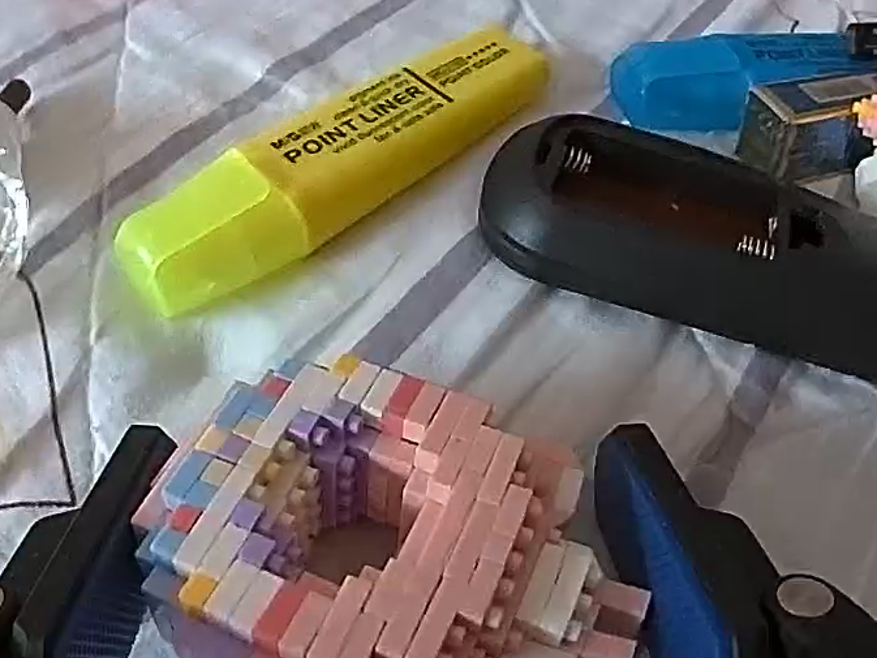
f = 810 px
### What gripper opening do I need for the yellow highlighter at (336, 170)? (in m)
It measures about 0.025 meters.

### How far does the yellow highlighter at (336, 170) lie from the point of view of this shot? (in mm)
Somewhere near 150 millimeters.

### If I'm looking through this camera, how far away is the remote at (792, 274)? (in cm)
Approximately 13.1 centimeters.

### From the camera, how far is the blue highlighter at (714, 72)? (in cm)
17.1 centimeters, roughly.

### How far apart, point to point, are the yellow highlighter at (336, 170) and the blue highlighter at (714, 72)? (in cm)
My estimate is 9.1 centimeters.

